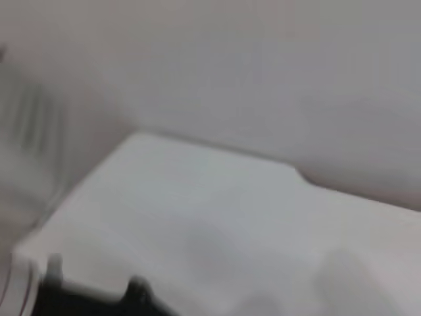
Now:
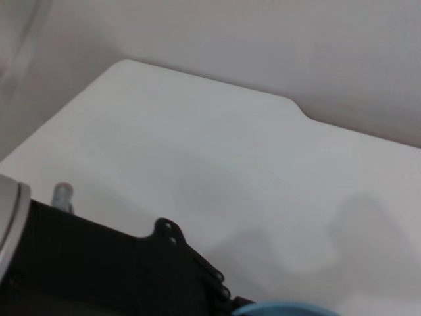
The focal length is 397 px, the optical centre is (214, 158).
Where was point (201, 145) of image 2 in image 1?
[209, 214]
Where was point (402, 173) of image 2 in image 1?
[398, 233]
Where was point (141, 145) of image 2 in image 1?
[153, 216]
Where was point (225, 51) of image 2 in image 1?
[226, 126]
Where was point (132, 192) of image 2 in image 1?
[146, 263]
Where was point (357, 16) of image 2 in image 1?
[337, 95]
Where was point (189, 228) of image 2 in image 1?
[201, 297]
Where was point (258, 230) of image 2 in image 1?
[265, 296]
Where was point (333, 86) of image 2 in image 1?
[325, 154]
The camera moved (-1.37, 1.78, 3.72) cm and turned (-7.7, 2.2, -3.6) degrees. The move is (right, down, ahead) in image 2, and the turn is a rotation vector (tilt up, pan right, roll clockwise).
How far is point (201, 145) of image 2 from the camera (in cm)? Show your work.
Match in image 1: (209, 214)
Lens distortion: small
With the camera's turn undone = (209, 214) rotated by (7.7, -2.2, 3.6) degrees = (192, 159)
Disparity in y = 159 - 145 = 14 px
Pixels from centre = 159 - 158 = 1 px
Depth = (focal length * move down - pixels from centre * move ahead) / disparity = (397 * 1.78 - 1 * 3.72) / 14 = (706.66 - 3.72) / 14 = 702.94 / 14 = 50.2 cm
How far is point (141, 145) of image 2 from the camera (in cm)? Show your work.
Match in image 1: (153, 216)
Lens distortion: small
With the camera's turn undone = (153, 216) rotated by (7.7, -2.2, 3.6) degrees = (136, 158)
Disparity in y = 158 - 145 = 13 px
Pixels from centre = 158 - 158 = 0 px
Depth = (focal length * move down - pixels from centre * move ahead) / disparity = (397 * 1.78 - 0 * 3.72) / 13 = (706.66 - 0) / 13 = 706.66 / 13 = 54.4 cm
